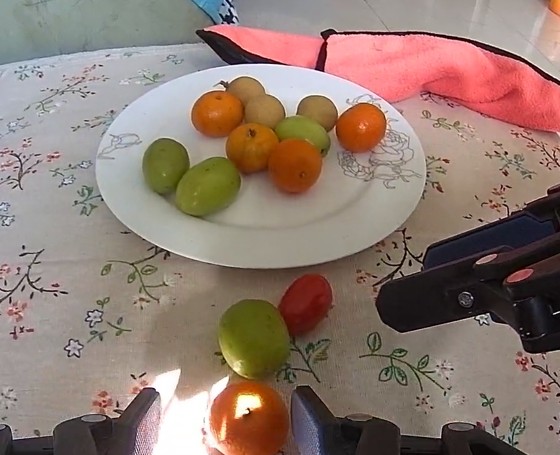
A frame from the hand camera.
depth from camera for the point at (48, 362)
approximately 19.0 cm
For this image, is the point at (405, 4) less than 60 cm away from the camera? Reply YES or NO.
NO
How much deeper does the point at (265, 64) sit in the image than the point at (532, 189)?
approximately 5.9 cm
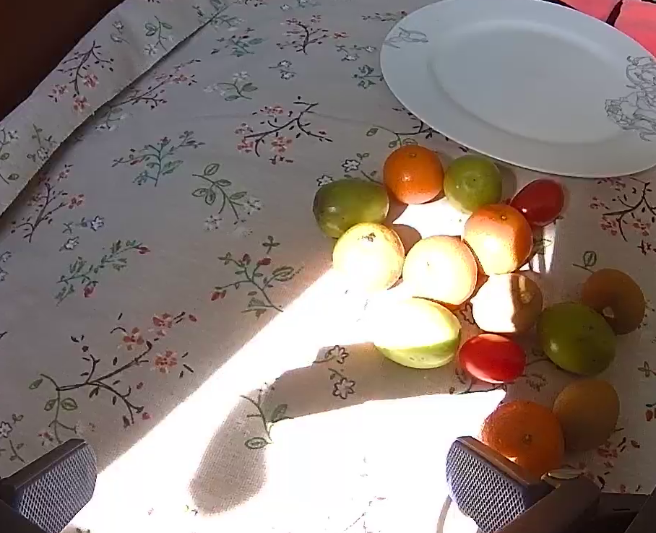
depth from camera for the point at (630, 11)
approximately 35.0 cm
For this image, is the point at (455, 451) less than 20 cm away from the camera? Reply YES or NO.
YES
